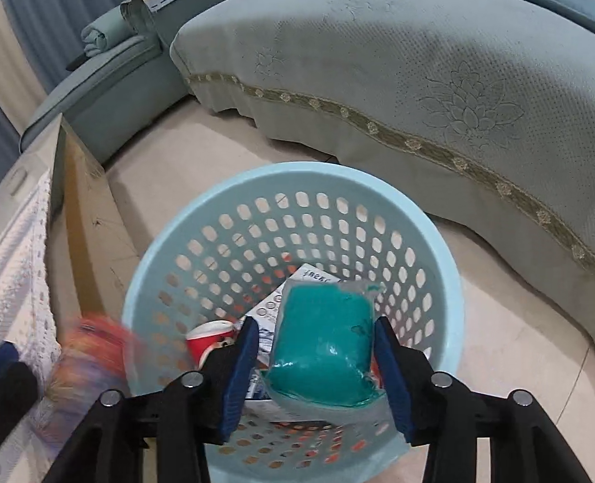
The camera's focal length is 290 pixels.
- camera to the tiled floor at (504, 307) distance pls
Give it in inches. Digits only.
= 17.0
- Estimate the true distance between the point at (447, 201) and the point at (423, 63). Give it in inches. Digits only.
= 10.3
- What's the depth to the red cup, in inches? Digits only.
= 10.6
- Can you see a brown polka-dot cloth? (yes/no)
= No.
